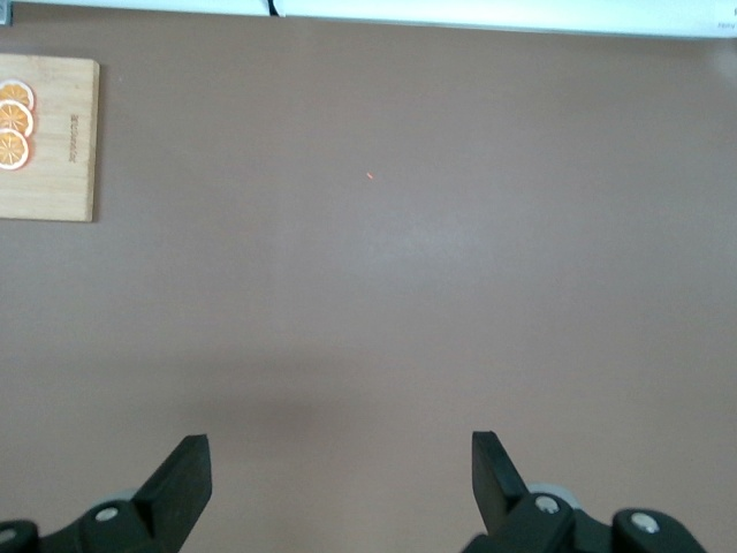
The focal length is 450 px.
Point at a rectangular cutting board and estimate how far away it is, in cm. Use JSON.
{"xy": [52, 173], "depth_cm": 64.6}
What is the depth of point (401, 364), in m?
0.677
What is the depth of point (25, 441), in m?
0.658
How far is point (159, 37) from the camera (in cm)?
66.9
